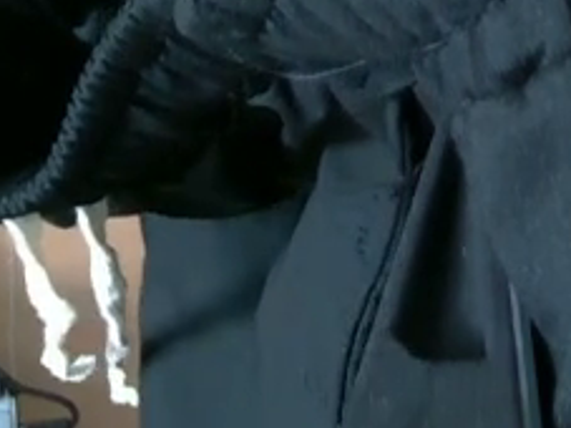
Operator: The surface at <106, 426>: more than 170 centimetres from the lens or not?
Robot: nope
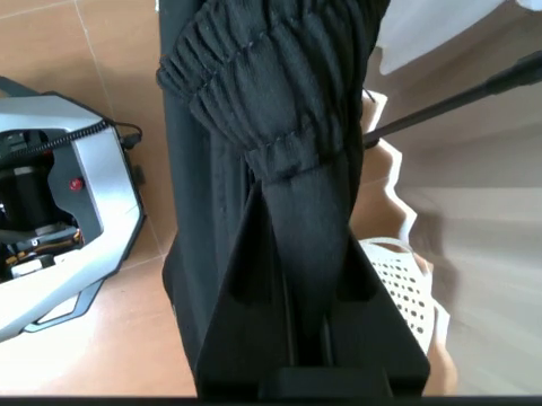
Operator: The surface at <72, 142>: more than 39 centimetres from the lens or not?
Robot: yep
